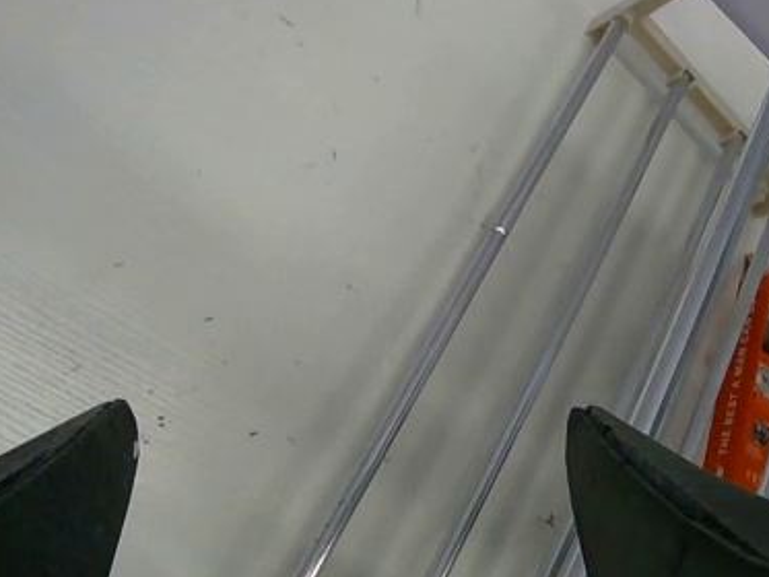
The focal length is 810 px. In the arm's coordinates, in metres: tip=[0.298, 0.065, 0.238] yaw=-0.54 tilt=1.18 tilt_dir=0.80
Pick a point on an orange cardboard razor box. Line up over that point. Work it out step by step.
Orange cardboard razor box: pixel (749, 409)
Where the gripper would land: (116, 474)
Offset right in the picture ≈ 0.374 m
Offset up in the picture ≈ 0.051 m
Picture right, in the arm's axes = (cos(yaw), sin(yaw)) = (cos(-0.54), sin(-0.54)) = (0.858, -0.514)
Picture up, in the arm's axes = (-sin(yaw), cos(yaw)) = (0.514, 0.858)
Move = offset right · picture right + offset up · picture up = 0.374 · (0.858, -0.514) + 0.051 · (0.514, 0.858) = (0.347, -0.148) m
Target = tip + move = (0.298, 0.065) + (0.347, -0.148) = (0.645, -0.083) m
Length of the move = √(0.347² + (-0.148)²) = 0.377 m
Lined up before moving (within 0.02 m)? 0.377 ≥ 0.02, so no
